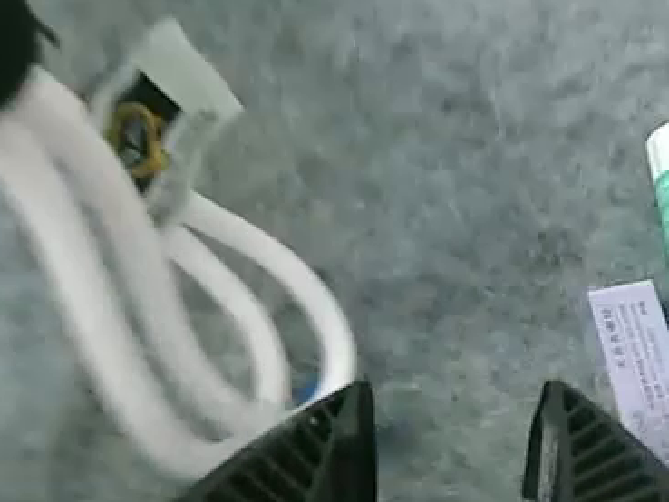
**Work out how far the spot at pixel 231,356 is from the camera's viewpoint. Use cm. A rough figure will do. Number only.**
20

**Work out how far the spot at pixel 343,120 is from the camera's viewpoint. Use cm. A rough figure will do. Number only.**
22

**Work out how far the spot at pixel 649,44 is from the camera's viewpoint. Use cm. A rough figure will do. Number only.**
21

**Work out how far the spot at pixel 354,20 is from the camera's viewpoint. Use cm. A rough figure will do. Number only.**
23

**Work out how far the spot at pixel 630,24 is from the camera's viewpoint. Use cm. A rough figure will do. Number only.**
22

